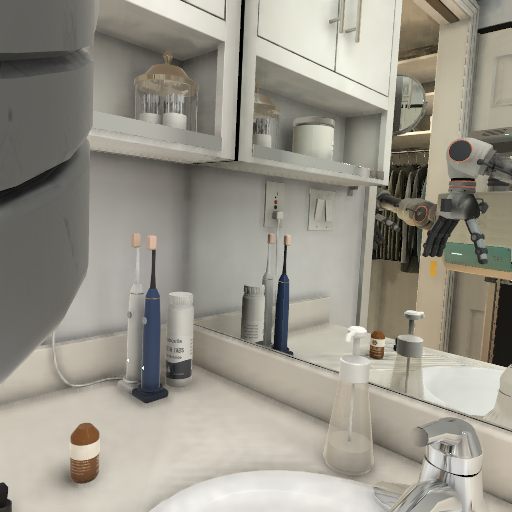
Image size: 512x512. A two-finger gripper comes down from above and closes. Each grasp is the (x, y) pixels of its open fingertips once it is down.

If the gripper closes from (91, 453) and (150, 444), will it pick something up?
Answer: No

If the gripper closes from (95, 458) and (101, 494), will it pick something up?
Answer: No

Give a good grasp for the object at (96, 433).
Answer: [[53, 458], [115, 448]]

